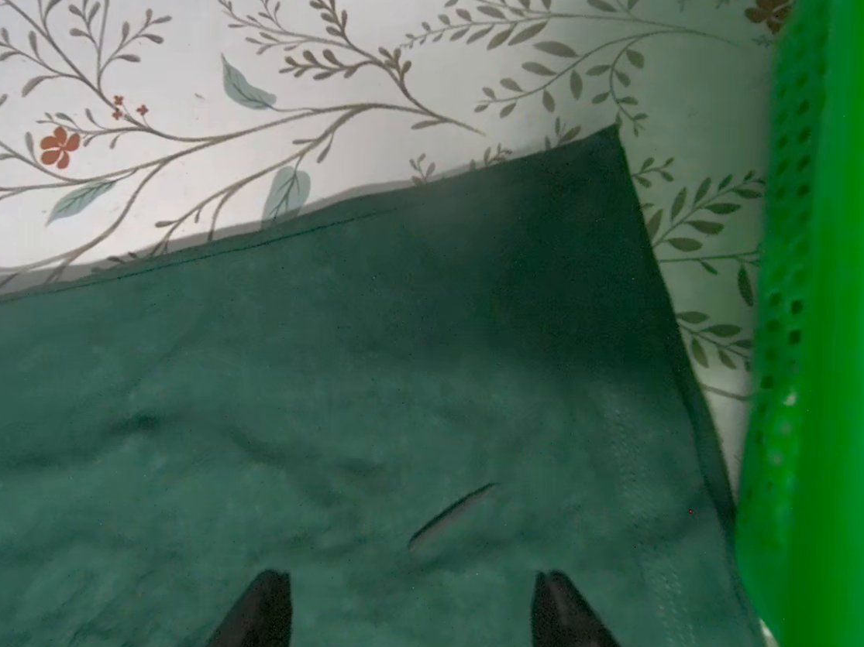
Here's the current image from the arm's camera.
Turned upside down, would this picture show the dark green tee near (2, 491) on the gripper's left?
Answer:
no
Which direction in the picture, right or left, would the dark green tee near (2, 491) travel if it were pushed directly toward the gripper?
Answer:
right
